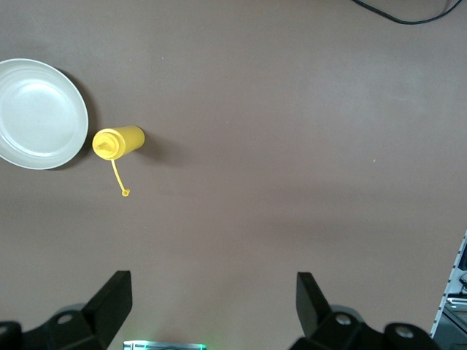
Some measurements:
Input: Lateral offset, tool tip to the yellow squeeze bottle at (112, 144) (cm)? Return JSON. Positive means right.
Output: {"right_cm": -16.6}
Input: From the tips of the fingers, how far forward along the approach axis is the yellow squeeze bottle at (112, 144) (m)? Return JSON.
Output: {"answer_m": 0.259}
